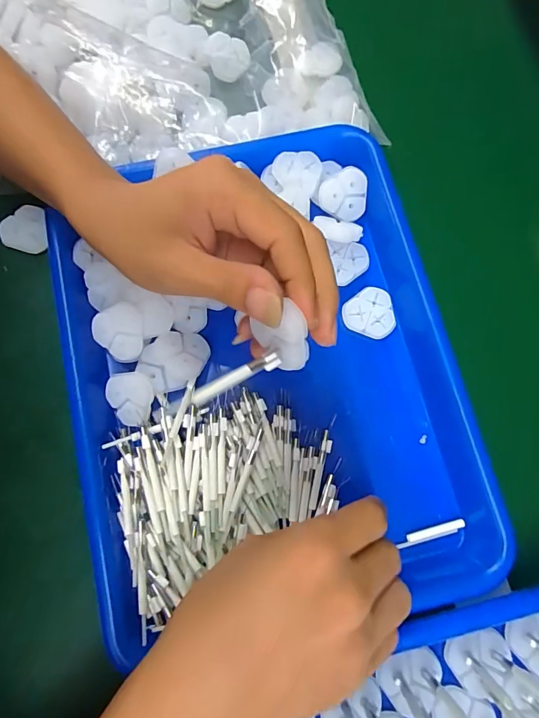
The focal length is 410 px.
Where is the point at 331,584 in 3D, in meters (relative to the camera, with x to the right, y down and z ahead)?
(0.026, 0.095, 0.174)

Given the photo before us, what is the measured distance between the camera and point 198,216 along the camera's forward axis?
185 mm

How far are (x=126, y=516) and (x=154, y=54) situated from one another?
35.5 cm

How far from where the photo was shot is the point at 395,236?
12.47 inches

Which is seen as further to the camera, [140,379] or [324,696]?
[140,379]

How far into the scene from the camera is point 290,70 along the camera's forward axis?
333mm

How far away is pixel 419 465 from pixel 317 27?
37.0cm

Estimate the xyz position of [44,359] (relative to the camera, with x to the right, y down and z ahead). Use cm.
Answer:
(-16.0, 0.0, 29.2)

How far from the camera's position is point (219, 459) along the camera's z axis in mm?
256

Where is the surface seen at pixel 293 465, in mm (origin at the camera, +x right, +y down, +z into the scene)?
(16, 70, 271)

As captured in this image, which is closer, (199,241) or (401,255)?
(199,241)

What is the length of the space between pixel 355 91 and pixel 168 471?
1.049 ft

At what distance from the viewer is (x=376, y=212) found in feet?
1.049

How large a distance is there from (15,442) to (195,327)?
0.146 metres

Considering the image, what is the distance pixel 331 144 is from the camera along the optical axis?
0.316 m

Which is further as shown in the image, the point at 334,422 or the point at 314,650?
the point at 334,422

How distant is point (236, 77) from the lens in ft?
1.137

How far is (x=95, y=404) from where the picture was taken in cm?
28.0

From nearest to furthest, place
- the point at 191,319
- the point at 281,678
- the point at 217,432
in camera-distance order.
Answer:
the point at 281,678 < the point at 217,432 < the point at 191,319

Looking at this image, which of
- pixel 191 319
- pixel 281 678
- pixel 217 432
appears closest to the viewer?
pixel 281 678

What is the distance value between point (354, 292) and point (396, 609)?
0.657ft

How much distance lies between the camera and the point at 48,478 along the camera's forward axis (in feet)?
0.906

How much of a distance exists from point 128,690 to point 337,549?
0.340ft
